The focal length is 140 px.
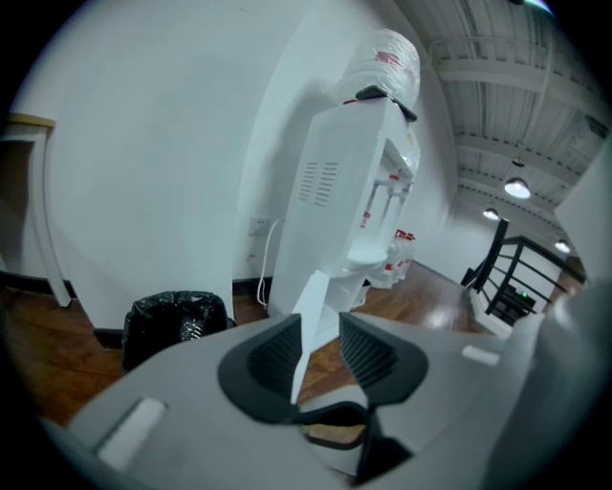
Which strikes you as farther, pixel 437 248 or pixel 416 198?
pixel 437 248

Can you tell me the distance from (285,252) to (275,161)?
0.368 meters

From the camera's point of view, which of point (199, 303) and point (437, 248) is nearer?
point (199, 303)

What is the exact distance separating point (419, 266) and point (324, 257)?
2.530 m

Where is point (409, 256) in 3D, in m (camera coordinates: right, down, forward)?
(1.019, 0.146, 1.313)

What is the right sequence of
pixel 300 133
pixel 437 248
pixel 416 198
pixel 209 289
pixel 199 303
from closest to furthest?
1. pixel 199 303
2. pixel 209 289
3. pixel 300 133
4. pixel 416 198
5. pixel 437 248

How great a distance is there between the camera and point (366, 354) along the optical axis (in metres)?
0.072

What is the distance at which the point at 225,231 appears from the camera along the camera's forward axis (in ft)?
1.026

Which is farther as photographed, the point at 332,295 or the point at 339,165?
the point at 332,295

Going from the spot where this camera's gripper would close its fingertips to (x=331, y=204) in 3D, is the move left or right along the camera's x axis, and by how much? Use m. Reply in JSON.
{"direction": "right", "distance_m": 0.041}

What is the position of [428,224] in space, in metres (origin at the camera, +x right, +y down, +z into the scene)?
(2.091, -0.327, 2.126)

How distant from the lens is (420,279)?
1.537 meters

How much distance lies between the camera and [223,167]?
0.257 meters

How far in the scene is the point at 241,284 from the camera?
64.6cm

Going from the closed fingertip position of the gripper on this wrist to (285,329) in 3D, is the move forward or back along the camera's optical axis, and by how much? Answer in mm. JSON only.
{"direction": "back", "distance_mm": 25}

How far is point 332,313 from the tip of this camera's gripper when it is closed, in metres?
0.594

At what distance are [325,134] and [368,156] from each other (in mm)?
171

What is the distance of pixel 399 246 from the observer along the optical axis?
103.5 centimetres

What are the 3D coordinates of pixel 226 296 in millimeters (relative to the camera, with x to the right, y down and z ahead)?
(-251, 158, 376)

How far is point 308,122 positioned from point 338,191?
18.00 inches

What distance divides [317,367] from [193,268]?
52.6 cm

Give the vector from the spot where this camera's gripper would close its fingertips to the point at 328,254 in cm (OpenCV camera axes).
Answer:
(3.4, -2.6, 23.2)

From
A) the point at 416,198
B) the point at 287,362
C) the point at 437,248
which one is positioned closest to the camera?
the point at 287,362

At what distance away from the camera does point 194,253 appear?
28.4cm

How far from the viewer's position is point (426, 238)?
92.57 inches

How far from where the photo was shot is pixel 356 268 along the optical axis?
358 millimetres

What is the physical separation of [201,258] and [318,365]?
0.533m
